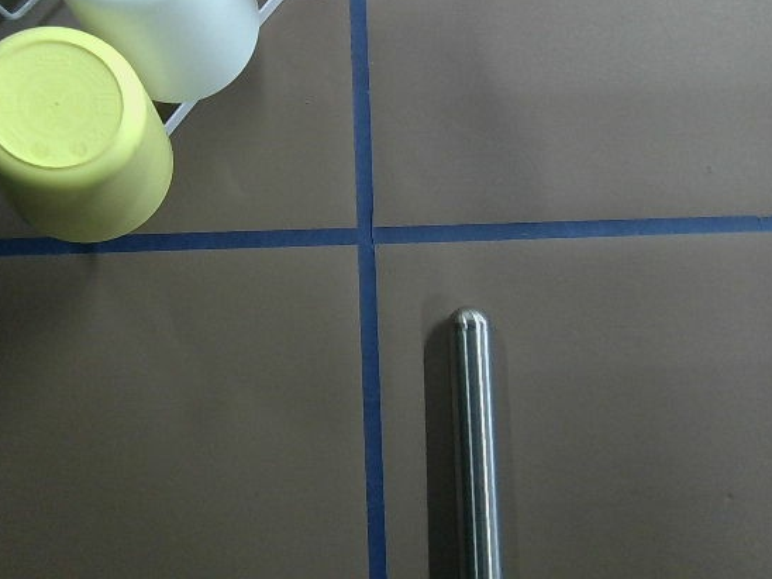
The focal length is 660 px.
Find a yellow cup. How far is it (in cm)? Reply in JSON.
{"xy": [64, 121], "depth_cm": 21.9}
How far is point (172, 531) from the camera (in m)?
0.364
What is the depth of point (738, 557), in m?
0.377
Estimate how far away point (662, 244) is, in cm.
38.5
